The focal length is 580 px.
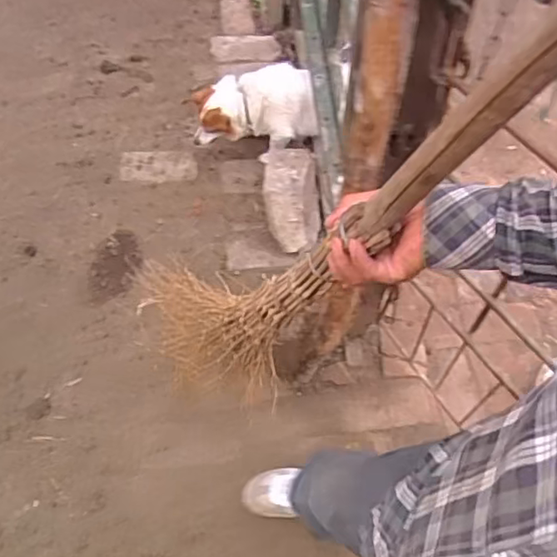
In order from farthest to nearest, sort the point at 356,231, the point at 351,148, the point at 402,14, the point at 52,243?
the point at 52,243
the point at 351,148
the point at 402,14
the point at 356,231

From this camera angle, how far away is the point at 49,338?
5.079 feet

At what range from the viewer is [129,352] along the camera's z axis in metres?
1.511

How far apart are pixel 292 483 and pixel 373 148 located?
83.0 cm

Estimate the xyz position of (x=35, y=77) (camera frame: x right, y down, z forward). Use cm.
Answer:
(-84.9, -70.4, 202.2)

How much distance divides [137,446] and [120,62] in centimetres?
139.2

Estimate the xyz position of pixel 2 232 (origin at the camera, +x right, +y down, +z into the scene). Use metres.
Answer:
(-0.806, -0.134, 1.695)

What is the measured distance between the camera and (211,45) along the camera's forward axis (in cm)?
217.0

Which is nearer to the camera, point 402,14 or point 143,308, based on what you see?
point 402,14

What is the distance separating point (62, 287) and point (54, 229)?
0.209 metres

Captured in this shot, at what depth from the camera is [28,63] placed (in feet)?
6.723

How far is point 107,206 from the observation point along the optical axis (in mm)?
1769

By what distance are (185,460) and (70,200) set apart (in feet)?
2.878

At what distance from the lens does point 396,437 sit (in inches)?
57.63

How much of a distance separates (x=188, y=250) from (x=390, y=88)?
3.565 feet

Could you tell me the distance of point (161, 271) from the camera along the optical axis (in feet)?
4.843

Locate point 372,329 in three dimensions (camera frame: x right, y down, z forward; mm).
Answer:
(253, 136, 1553)

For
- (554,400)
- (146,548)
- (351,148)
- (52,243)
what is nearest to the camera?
(554,400)

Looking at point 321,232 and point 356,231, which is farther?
point 321,232

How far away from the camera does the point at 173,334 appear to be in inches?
53.04

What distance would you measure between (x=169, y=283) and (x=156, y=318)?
123 millimetres

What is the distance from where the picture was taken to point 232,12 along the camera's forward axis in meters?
2.247
